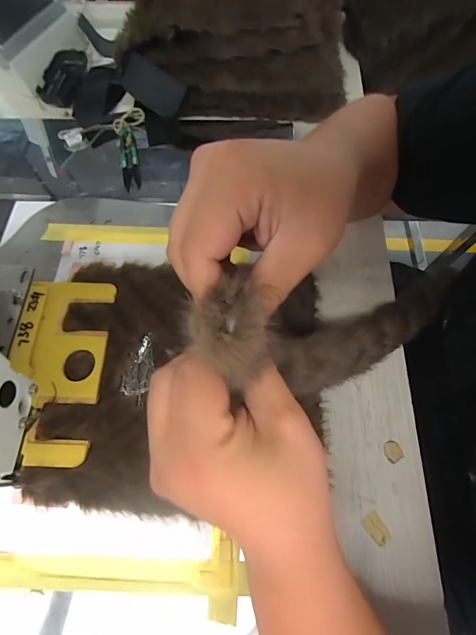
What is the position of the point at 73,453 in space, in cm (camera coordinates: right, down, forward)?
(-14.8, 12.2, 29.0)

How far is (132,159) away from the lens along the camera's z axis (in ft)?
1.42

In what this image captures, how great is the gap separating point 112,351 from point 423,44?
616mm

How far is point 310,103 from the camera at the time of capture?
45.6cm

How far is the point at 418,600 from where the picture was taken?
0.912 ft

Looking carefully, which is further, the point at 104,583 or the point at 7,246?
the point at 7,246

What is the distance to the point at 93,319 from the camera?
0.34 meters

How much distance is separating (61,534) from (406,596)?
30.1 centimetres

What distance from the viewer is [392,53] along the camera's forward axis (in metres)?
0.50

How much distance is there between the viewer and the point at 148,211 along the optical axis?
1.335 feet

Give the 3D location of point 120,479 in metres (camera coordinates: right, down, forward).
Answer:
(-0.102, 0.142, 0.282)

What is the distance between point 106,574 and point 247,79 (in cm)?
58.0

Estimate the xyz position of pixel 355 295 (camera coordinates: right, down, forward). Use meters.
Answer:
(0.139, -0.026, 0.382)

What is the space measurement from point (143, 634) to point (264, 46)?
0.63 m

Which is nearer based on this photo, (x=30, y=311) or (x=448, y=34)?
(x=30, y=311)

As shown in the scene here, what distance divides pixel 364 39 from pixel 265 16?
208 mm

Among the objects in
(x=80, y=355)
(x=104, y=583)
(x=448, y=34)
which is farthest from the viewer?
(x=448, y=34)

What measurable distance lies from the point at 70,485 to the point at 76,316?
16.1 centimetres

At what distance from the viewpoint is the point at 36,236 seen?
0.39m

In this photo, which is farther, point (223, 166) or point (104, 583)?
point (104, 583)

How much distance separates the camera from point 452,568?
34.8cm

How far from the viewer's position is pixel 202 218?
5.83 inches

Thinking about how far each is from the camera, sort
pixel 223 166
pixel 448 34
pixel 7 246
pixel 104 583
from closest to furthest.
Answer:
pixel 223 166 → pixel 104 583 → pixel 7 246 → pixel 448 34
